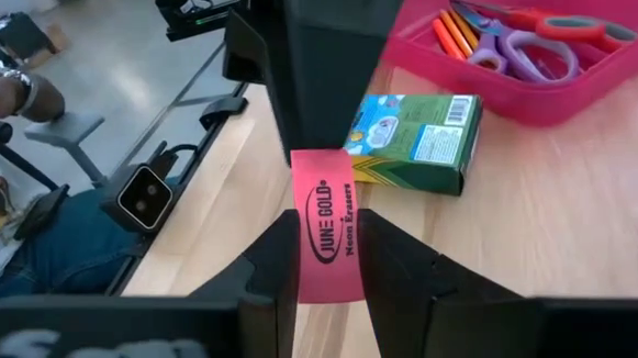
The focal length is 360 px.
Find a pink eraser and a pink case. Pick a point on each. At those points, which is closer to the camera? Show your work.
Pink eraser: pixel (325, 241), depth: about 10.5 cm
Pink case: pixel (597, 85), depth: about 22.2 cm
Depths: 10.5 < 22.2
Closer: pink eraser
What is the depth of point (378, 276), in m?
0.084
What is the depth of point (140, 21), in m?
4.504
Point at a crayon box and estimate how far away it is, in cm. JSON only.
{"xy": [421, 141], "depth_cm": 23.8}
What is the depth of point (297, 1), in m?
0.102
